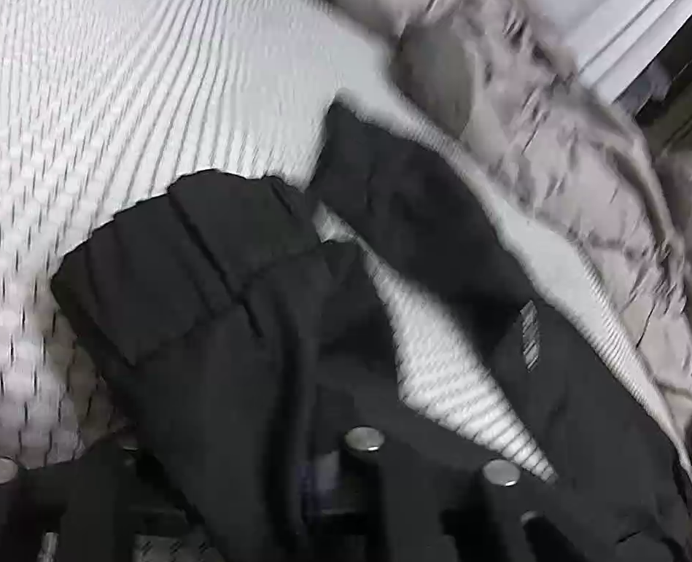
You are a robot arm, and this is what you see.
depth of the point at (x=438, y=25): 60.6 cm
the point at (x=493, y=172)/the point at (x=523, y=77) closer to camera: The point at (x=493, y=172)
the point at (x=530, y=122) camera depth: 66.5 cm
the point at (x=188, y=90) distance to camera: 26.7 cm
the point at (x=244, y=441) z-depth: 8.9 cm
the point at (x=437, y=356) distance to camera: 29.2 cm
measured distance the point at (x=523, y=77) to the point at (x=244, y=441): 78.7 cm
